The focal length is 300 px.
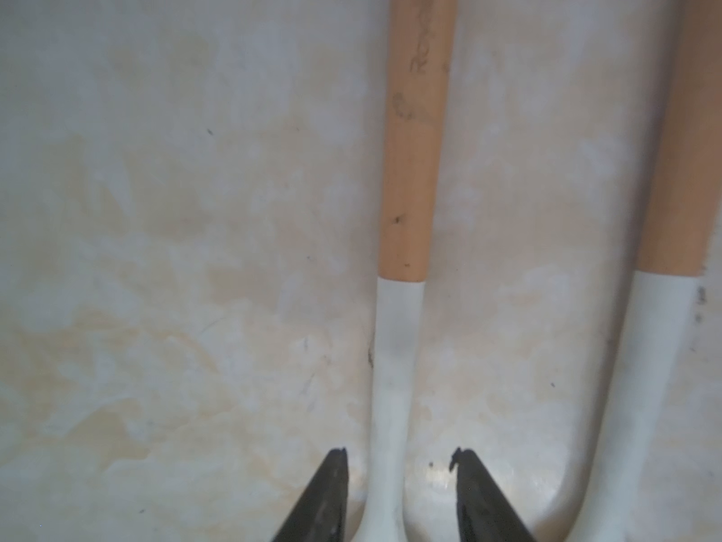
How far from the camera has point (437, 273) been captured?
0.11 metres

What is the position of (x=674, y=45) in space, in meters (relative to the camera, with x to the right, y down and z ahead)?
(0.097, -0.066, 0.087)

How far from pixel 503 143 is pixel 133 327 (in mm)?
161

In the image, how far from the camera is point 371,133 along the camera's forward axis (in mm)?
108

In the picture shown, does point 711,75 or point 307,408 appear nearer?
point 711,75

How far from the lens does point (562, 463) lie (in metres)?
0.11

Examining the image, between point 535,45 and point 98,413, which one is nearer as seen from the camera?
point 535,45

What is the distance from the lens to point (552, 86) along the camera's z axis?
95 millimetres

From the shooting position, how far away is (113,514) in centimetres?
15.5

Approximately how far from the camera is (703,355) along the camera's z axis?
9.6 centimetres

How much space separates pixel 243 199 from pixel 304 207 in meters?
0.02

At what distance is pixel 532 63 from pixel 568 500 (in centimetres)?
15.5

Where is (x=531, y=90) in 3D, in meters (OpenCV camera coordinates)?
(0.056, -0.055, 0.096)

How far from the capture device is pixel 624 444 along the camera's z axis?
103 millimetres

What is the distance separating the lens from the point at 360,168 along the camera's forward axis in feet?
0.36

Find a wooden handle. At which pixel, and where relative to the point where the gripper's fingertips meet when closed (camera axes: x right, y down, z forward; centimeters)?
[410, 199], offset (0.6, -7.6, 0.5)

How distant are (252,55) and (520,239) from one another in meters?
0.11

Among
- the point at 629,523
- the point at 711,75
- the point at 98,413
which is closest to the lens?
the point at 711,75
